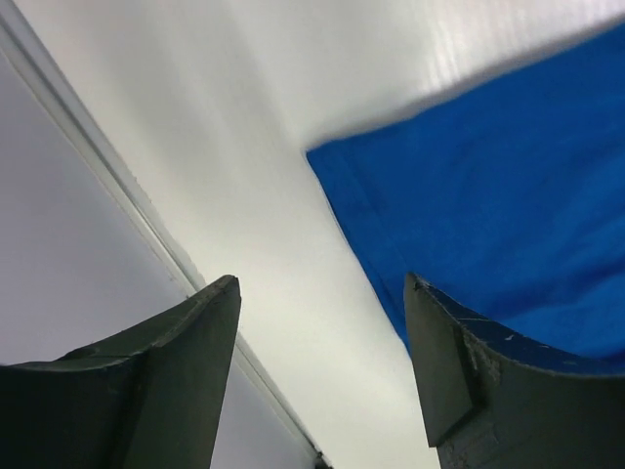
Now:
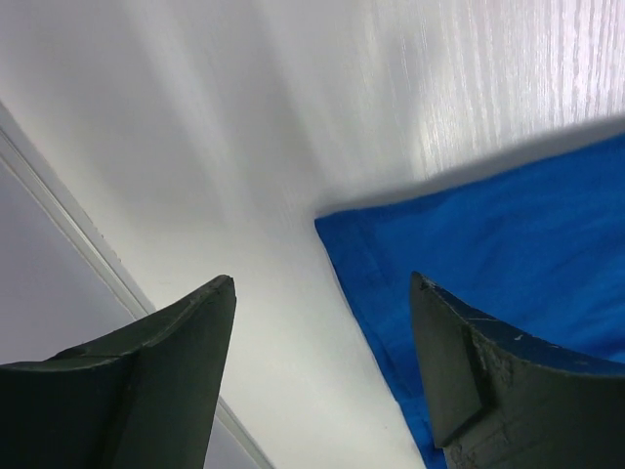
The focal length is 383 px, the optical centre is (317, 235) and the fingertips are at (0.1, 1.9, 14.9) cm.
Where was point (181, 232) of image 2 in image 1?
[193, 170]
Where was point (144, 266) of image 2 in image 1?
[166, 200]
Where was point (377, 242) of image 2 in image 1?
[363, 170]
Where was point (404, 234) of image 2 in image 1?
[387, 159]
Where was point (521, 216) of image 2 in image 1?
[497, 132]
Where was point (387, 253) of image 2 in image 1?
[373, 180]
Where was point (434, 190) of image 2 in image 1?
[413, 112]
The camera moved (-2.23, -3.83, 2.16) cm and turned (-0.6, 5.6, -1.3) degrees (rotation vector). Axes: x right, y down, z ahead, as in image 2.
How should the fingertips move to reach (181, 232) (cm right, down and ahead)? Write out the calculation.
Same point in image 1: (193, 170)
Lens distortion: small
Without the rotation = (193, 170) rotated by (0.6, -5.6, 1.3) degrees = (152, 160)
Parallax in y = 160 - 232 = -72 px
Pixels from centre = 160 - 235 = -75 px
Depth = (focal length * move down - pixels from centre * move ahead) / parallax = (383 * (-3.83) - (-75) * 2.16) / (-72) = (-1466.89 - (-162)) / (-72) = -1304.89 / (-72) = 18.1 cm
Right of the camera = (x - centre x) * depth / focal length = (181 - 317) * 18.1 / 383 = -6.4 cm
Down from the camera = (y - centre y) * depth / focal length = (232 - 235) * 18.1 / 383 = -0.1 cm
From the fingertips = (right, down, depth) - fingertips = (-6.4, -0.1, 18.1) - (0.1, 1.9, 14.9) = (-6.5, -2.0, 3.2) cm
Between the fingers? no
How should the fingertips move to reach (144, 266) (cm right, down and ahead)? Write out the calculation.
Same point in image 1: (166, 200)
Lens distortion: small
Without the rotation = (166, 200) rotated by (0.6, -5.6, 1.3) degrees = (122, 190)
Parallax in y = 190 - 266 = -76 px
Pixels from centre = 190 - 235 = -45 px
Depth = (focal length * move down - pixels from centre * move ahead) / parallax = (383 * (-3.83) - (-45) * 2.16) / (-76) = (-1466.89 - (-97.2)) / (-76) = -1369.69 / (-76) = 18.0 cm
Right of the camera = (x - centre x) * depth / focal length = (144 - 317) * 18.0 / 383 = -8.1 cm
Down from the camera = (y - centre y) * depth / focal length = (266 - 235) * 18.0 / 383 = 1.5 cm
From the fingertips = (right, down, depth) - fingertips = (-8.1, 1.5, 18.0) - (0.1, 1.9, 14.9) = (-8.2, -0.4, 3.1) cm
Between the fingers? no
